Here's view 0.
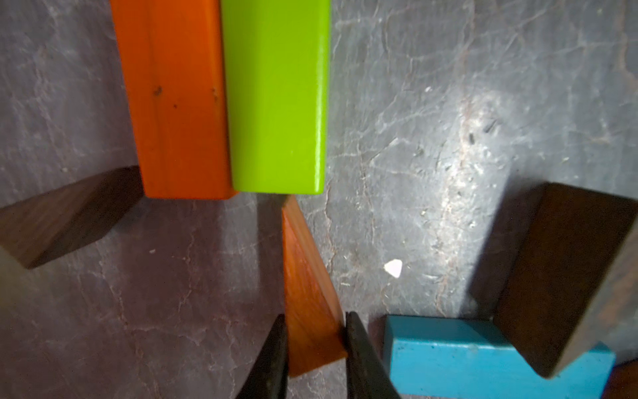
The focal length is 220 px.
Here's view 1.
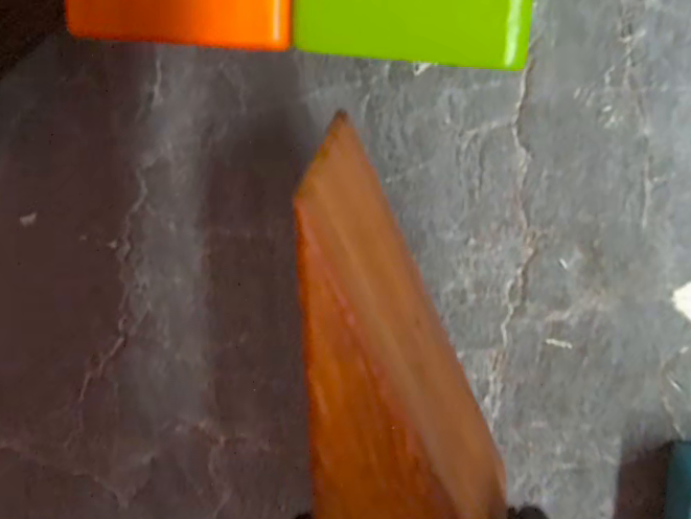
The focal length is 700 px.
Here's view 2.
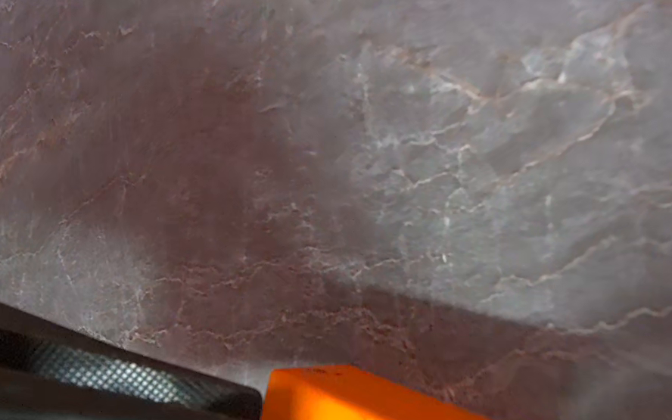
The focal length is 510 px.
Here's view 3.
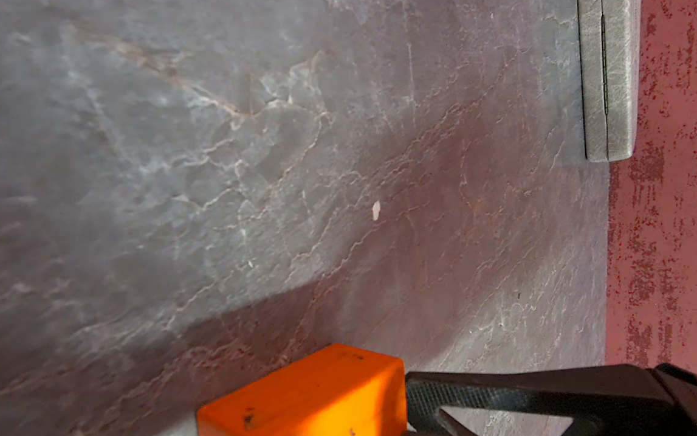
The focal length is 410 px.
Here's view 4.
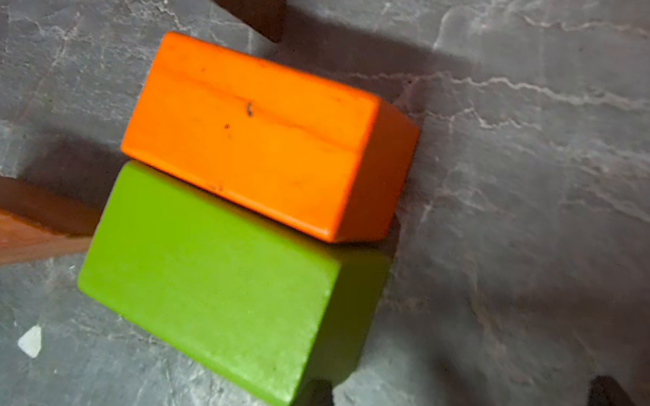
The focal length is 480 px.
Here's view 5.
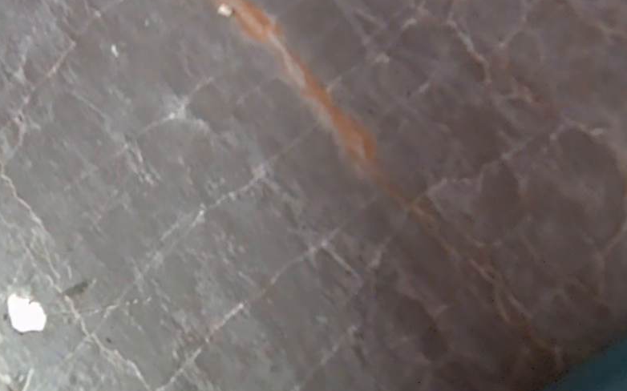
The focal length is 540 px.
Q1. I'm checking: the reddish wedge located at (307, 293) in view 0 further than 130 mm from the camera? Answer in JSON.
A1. {"estimate": false}

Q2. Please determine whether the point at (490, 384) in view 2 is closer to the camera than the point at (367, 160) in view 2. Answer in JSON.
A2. {"estimate": true}

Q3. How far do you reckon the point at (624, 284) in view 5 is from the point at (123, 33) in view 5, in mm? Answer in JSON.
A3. {"estimate_mm": 113}

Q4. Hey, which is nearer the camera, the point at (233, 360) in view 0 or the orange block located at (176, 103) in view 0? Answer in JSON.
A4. {"estimate": "orange block located at (176, 103) in view 0"}

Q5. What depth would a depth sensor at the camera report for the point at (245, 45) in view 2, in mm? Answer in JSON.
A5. {"estimate_mm": 203}

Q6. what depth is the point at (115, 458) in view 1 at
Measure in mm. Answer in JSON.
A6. {"estimate_mm": 151}

